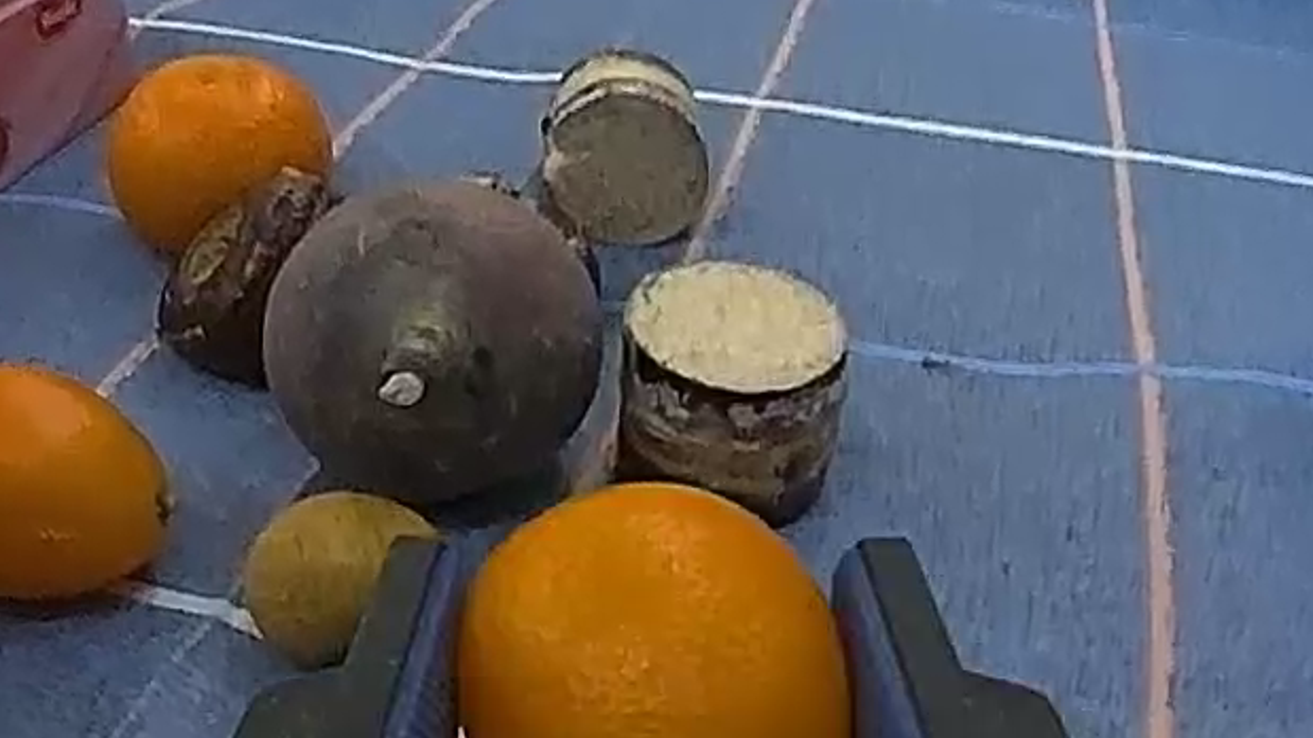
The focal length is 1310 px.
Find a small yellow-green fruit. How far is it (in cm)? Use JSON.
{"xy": [310, 571], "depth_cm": 15.6}
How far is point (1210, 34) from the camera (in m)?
0.36
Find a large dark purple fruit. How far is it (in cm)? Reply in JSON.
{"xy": [429, 331], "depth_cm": 16.3}
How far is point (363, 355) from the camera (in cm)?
17.0
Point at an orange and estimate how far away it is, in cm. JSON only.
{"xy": [652, 677], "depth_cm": 9.7}
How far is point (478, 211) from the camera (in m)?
0.18
